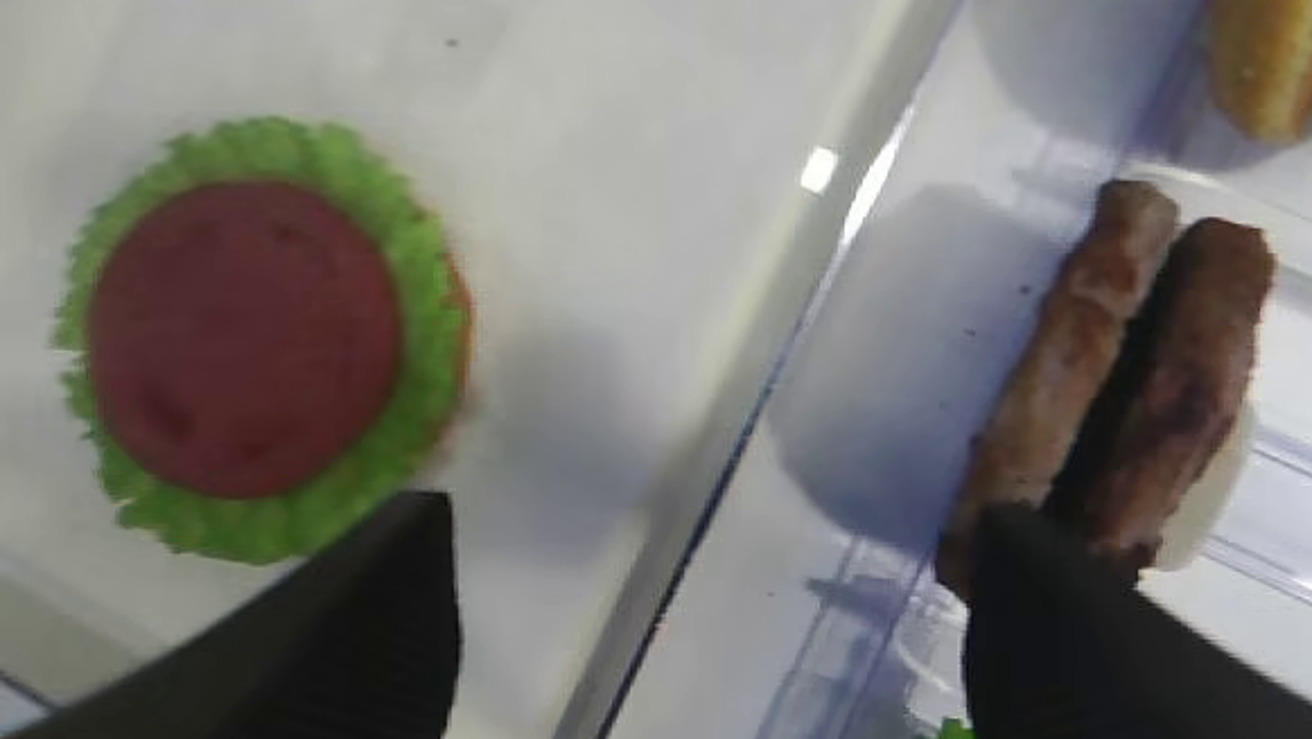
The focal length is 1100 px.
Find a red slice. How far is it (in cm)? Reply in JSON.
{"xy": [242, 306], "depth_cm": 28.2}
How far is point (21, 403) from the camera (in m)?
0.326
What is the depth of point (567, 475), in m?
0.299
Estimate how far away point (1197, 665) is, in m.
0.085
